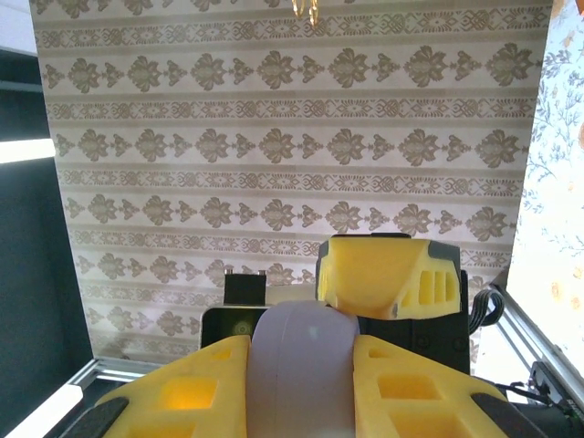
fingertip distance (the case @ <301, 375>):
1.4 cm
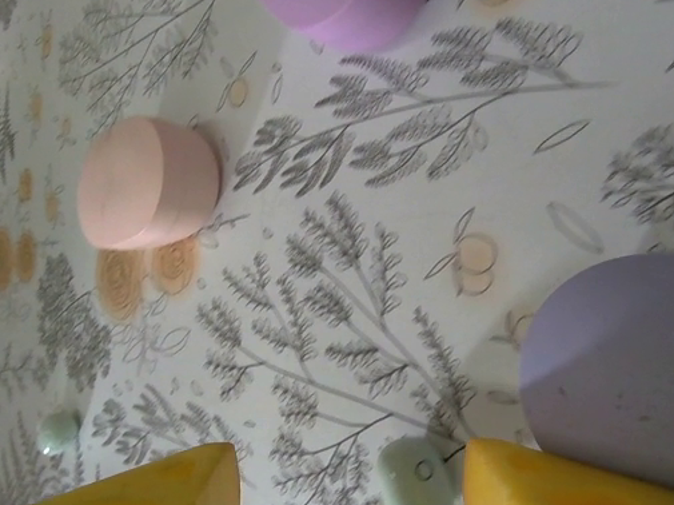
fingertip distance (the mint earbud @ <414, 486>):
2.6 cm
